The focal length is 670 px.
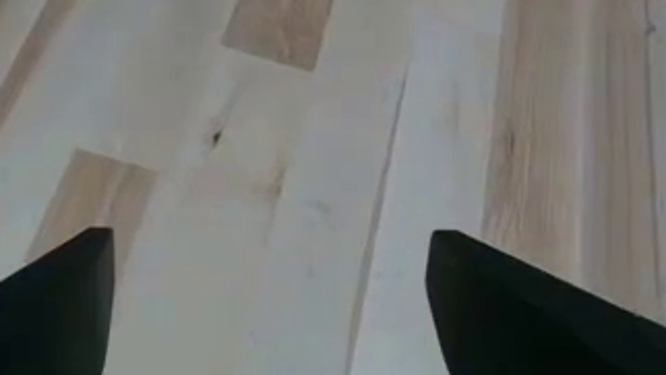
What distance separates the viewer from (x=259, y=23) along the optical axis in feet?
1.075

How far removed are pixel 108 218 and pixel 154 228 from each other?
19 millimetres

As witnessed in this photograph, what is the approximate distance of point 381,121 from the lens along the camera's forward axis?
1.050 ft

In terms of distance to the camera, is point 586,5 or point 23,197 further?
point 586,5

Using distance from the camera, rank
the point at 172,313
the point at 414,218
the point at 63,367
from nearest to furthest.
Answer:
the point at 63,367 < the point at 172,313 < the point at 414,218

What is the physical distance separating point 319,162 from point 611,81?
16.2 cm

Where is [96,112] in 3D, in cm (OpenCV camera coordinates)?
(-10.5, -3.3, 28.5)

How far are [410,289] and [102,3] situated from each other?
7.66 inches

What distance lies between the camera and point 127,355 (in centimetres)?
24.7

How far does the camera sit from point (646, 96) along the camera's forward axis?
1.199 feet

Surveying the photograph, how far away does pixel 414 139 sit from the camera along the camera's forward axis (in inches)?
12.62

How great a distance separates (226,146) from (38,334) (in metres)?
0.229

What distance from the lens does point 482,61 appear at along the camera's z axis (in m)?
0.351

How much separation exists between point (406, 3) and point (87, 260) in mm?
297

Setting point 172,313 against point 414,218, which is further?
point 414,218

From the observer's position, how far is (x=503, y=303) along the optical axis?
8.9cm

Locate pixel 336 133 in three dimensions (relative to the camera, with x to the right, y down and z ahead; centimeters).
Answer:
(0.0, -2.5, 31.1)

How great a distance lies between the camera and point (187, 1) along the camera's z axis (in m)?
0.323

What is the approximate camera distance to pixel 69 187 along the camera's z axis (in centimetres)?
26.7

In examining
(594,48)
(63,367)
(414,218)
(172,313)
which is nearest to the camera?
(63,367)

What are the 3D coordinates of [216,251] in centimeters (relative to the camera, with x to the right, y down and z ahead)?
(-4.8, 2.6, 27.3)

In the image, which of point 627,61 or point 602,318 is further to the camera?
point 627,61

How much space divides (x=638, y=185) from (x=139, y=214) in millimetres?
229
